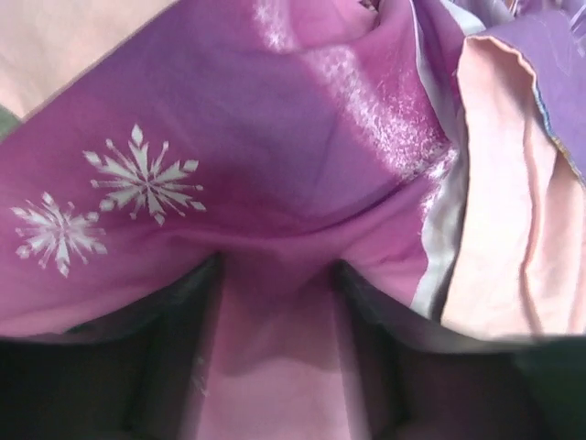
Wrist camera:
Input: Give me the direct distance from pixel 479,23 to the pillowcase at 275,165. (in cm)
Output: 11.5 cm
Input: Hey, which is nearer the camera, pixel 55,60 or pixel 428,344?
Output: pixel 428,344
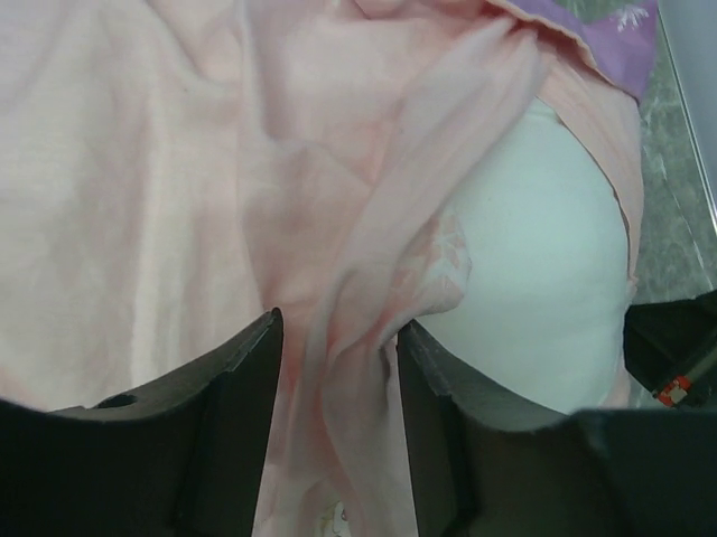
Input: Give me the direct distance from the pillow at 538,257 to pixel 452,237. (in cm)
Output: 6.4 cm
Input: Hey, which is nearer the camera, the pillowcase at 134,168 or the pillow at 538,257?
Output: the pillowcase
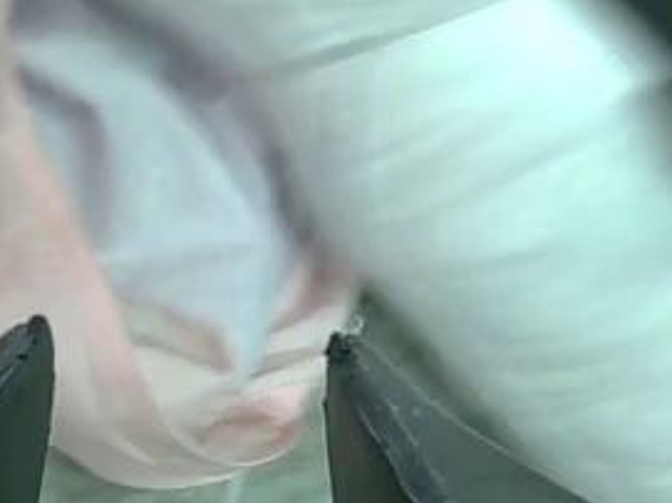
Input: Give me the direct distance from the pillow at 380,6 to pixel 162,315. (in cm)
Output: 12.2 cm
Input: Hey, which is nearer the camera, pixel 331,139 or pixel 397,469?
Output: pixel 397,469
